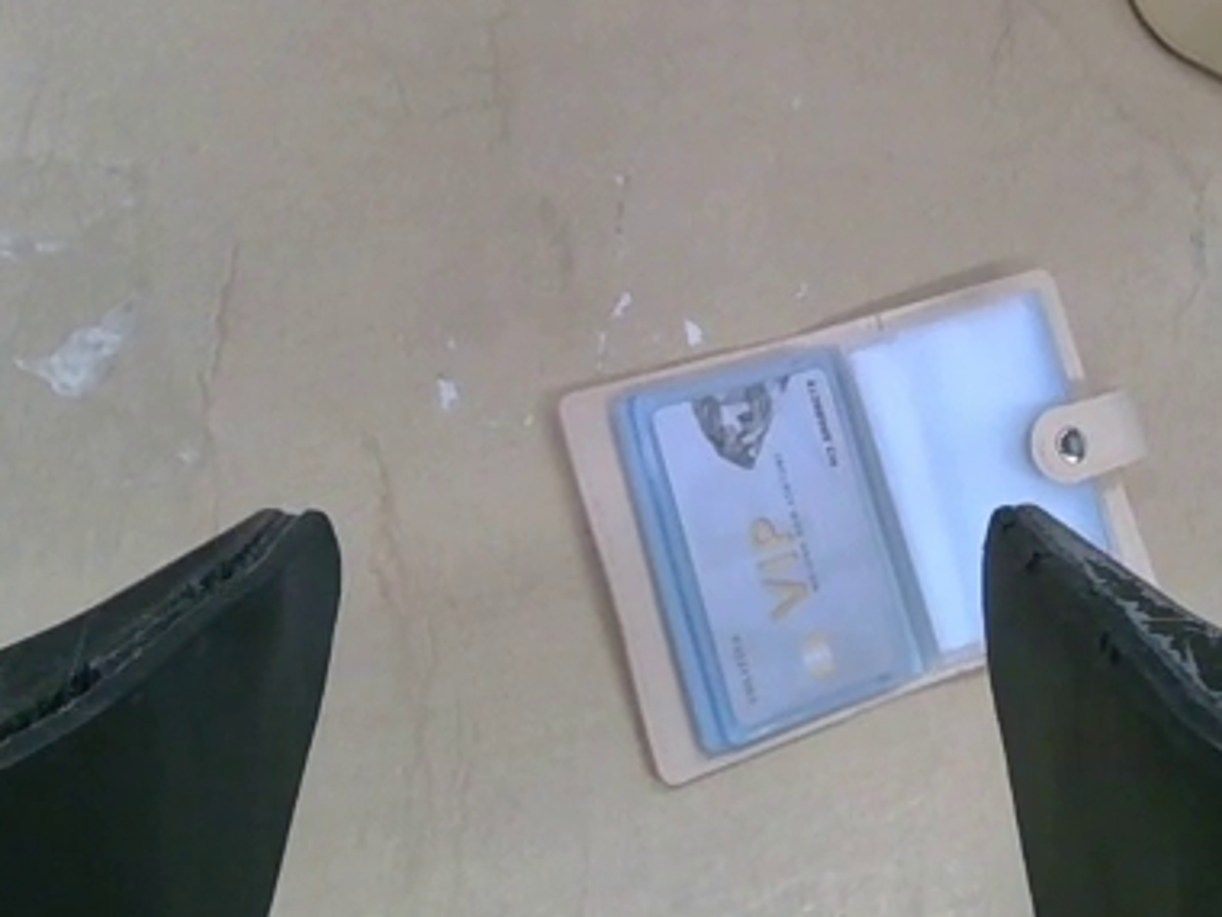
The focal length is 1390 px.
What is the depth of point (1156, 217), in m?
0.460
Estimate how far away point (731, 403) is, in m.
0.378
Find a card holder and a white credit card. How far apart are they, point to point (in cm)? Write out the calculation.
Card holder: at (795, 468), depth ~ 37.9 cm
White credit card: at (805, 622), depth ~ 37.1 cm
Gap in the image plane ~ 4.0 cm
Depth gap = 37.9 - 37.1 = 0.8 cm
Total distance = sqrt(gap in the image plane**2 + depth gap**2) = sqrt(4.0**2 + 0.8**2) = 4.1 cm
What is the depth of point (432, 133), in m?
0.371
